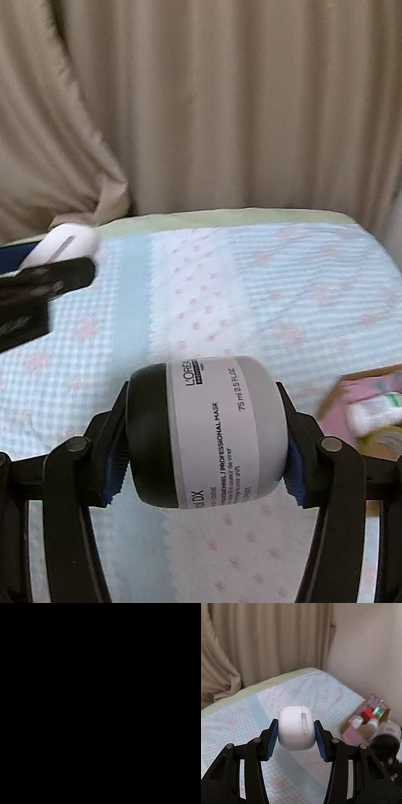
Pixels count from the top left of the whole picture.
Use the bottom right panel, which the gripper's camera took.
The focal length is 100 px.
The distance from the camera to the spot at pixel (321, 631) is 68.8 cm.
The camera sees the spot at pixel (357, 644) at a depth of 60.1 cm.
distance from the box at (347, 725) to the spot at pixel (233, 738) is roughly 55.3 cm
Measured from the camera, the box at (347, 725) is 39.8 cm away.
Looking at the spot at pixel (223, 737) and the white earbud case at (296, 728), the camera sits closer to the white earbud case at (296, 728).
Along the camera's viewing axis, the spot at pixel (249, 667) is 56.9 cm out.
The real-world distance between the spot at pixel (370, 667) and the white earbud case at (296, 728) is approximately 82.0 cm.
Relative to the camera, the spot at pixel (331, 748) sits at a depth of 7.6 cm.
